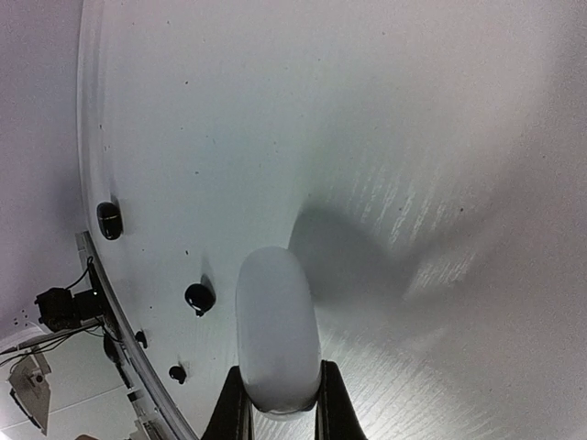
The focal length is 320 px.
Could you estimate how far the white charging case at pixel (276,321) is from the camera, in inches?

3.0

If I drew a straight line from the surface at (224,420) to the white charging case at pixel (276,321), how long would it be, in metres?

0.029

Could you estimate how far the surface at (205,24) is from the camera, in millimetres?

132

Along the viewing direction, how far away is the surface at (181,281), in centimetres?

22.2

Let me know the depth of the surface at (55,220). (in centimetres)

62.6

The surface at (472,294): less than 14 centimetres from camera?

yes

